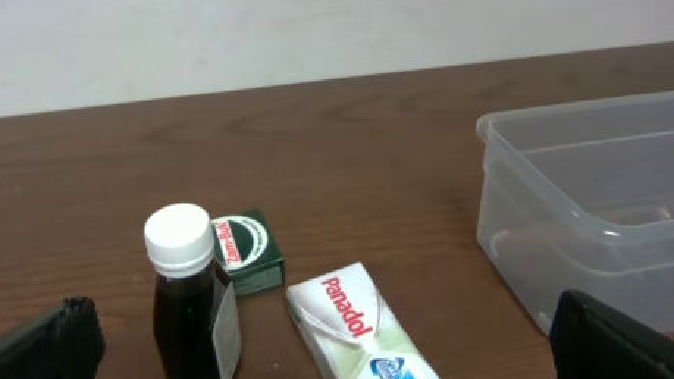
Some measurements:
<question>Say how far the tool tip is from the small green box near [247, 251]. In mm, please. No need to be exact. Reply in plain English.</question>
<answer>I estimate 231 mm.</answer>
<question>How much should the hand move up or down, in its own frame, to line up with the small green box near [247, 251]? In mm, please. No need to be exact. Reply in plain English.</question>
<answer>For the arm to point straight at the small green box near [247, 251], its up/down shift in gripper coordinates is 130 mm down.</answer>
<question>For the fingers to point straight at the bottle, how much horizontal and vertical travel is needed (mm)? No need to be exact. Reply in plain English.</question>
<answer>54 mm left and 96 mm down in the tool frame.</answer>
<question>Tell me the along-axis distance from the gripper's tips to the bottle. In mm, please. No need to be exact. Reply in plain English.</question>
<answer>Around 91 mm to go.</answer>
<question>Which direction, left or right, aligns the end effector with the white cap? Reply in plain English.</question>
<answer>Hmm, left.</answer>
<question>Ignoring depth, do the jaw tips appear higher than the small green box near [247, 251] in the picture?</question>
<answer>No.</answer>
